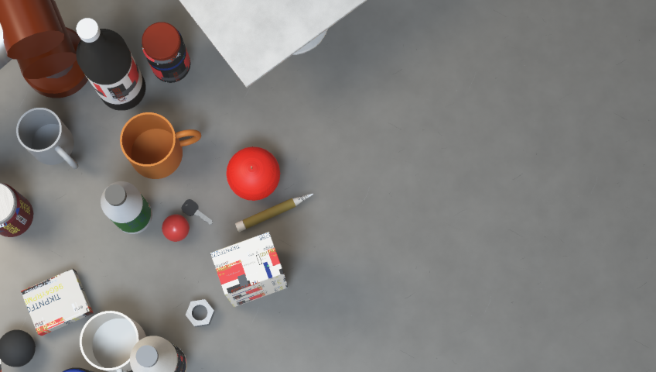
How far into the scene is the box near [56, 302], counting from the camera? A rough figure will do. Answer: 196 cm.
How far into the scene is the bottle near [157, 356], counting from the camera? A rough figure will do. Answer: 177 cm.
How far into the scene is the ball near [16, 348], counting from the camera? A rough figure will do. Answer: 192 cm.
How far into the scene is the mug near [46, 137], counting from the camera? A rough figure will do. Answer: 204 cm.
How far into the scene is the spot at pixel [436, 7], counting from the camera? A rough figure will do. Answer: 208 cm.
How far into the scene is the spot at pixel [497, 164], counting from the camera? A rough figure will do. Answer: 203 cm.
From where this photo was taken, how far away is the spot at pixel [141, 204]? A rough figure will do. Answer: 191 cm.
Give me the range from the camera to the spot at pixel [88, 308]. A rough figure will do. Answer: 196 cm.
